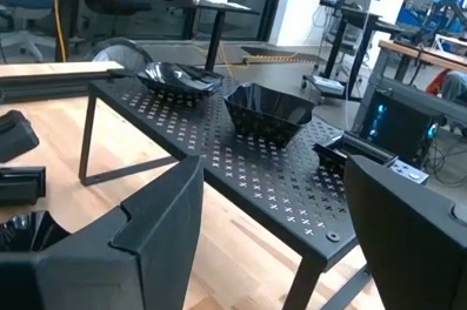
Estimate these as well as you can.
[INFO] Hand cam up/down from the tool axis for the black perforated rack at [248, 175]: down
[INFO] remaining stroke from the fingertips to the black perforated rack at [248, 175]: 7.1 inches
